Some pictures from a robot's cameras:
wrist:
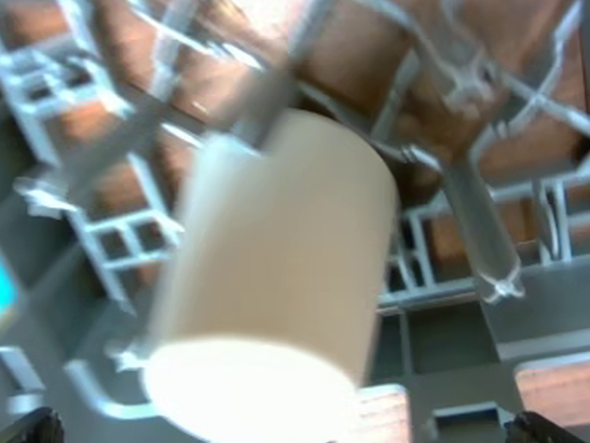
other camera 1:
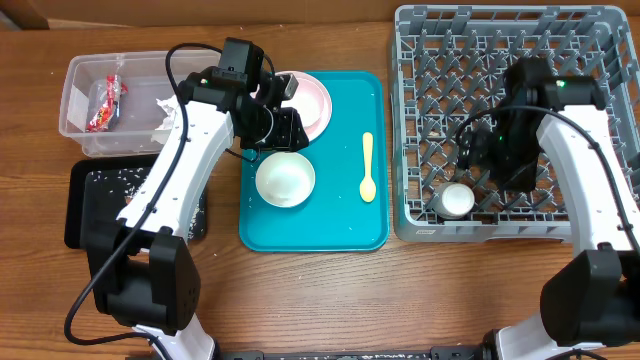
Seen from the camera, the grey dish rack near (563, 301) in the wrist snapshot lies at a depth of 8 inches.
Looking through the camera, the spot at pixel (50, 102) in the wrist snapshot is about 8 inches away.
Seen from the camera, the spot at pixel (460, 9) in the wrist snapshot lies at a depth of 8 inches.
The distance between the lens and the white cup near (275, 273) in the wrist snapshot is 6 inches.
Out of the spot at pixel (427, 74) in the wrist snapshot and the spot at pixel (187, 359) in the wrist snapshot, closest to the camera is the spot at pixel (187, 359) in the wrist snapshot.
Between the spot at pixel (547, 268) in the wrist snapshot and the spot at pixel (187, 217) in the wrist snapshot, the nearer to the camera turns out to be the spot at pixel (187, 217) in the wrist snapshot.
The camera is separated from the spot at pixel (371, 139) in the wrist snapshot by 8 inches.
